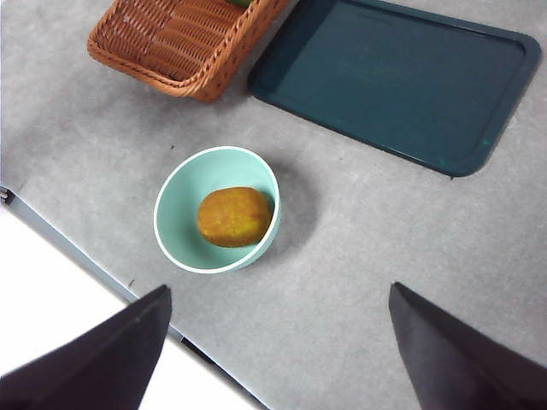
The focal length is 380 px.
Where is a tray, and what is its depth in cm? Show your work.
Location: (422, 85)
Edges: (282, 25), (510, 113)
Span in the image = √((510 − 282)² + (113 − 25)²) = 244 px
Real span ≈ 26.8 cm
Distance = focal length × real span / span in the image = 380 × 26.8 / 244 = 41.7 cm
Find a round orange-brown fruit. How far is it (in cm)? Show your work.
Location: (234, 215)
Edges: (234, 187), (234, 246)
Span in the image = 246 − 187 = 59 px
Real span ≈ 5.5 cm
Distance = focal length × real span / span in the image = 380 × 5.5 / 59 = 35.4 cm
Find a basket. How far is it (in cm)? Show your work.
Location: (185, 47)
Edges: (88, 50), (249, 50)
Span in the image = 249 − 88 = 161 px
Real span ≈ 18.8 cm
Distance = focal length × real span / span in the image = 380 × 18.8 / 161 = 44.4 cm
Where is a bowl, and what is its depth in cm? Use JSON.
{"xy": [215, 168], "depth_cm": 38.2}
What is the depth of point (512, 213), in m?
0.325
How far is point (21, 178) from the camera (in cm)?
49.3
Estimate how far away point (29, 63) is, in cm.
57.6
